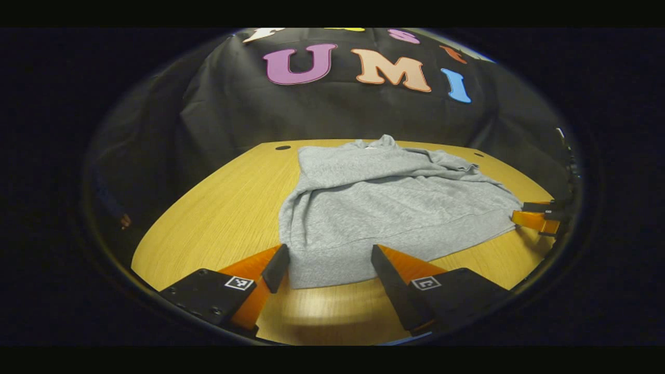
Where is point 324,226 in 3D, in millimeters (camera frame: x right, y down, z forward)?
(-9, 45, 184)

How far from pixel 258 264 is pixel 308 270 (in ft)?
0.170

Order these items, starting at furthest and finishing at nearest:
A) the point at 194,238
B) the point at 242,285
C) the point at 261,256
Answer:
the point at 194,238, the point at 261,256, the point at 242,285

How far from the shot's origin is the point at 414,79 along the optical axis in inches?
18.92

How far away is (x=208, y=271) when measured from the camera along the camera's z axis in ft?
0.222

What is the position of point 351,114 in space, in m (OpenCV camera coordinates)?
(0.081, -0.366, 0.626)

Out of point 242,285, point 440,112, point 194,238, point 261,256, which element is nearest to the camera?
point 242,285

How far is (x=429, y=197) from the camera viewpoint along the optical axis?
21.6 cm

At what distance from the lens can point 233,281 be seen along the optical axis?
0.066 m

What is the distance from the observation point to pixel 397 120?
0.610m

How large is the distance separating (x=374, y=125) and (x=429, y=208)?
0.561 m

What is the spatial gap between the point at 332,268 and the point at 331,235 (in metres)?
0.044

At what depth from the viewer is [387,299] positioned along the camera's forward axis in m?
0.104

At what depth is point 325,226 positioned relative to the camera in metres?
0.184

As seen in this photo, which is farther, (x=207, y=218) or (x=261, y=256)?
(x=207, y=218)

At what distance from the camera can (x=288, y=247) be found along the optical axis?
0.153 m

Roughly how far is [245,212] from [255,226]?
43 mm

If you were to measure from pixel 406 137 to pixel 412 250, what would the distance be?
65.0cm

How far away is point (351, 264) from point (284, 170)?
0.941 ft

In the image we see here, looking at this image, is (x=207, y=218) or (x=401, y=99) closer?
(x=207, y=218)

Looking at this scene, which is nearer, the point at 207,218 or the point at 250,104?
the point at 207,218

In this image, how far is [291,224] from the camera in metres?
0.184

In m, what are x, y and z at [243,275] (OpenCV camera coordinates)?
(-0.056, 0.060, 0.081)
